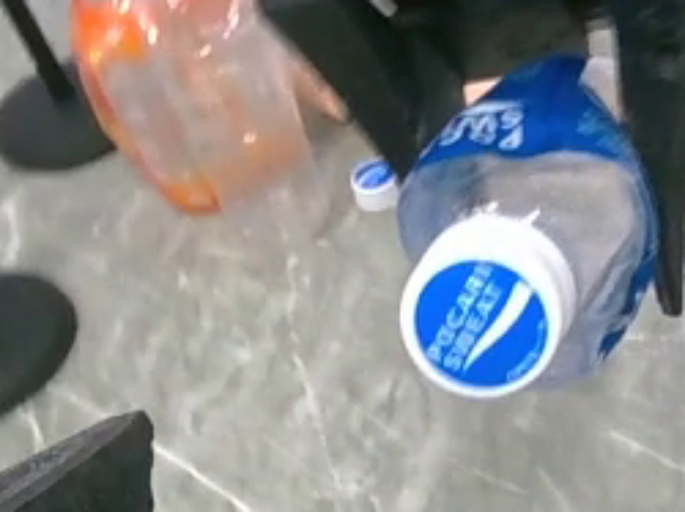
(1) Wedging a spacer between the bottle cap seen at [363, 179] and the white cap seen at [486, 313], should it be placed just left or right of the white cap seen at [486, 313] in the image?
Options: right | left
Solution: left
(2) If a push sent the white cap seen at [486, 313] sliding away from the bottle cap seen at [363, 179], which direction would it head from the camera's viewpoint, right or left?
Options: right | left
Solution: right
(3) When painting this scene from back to front, would the white cap seen at [486, 313] be painted after the bottle cap seen at [363, 179]?
Options: no | yes
Solution: yes
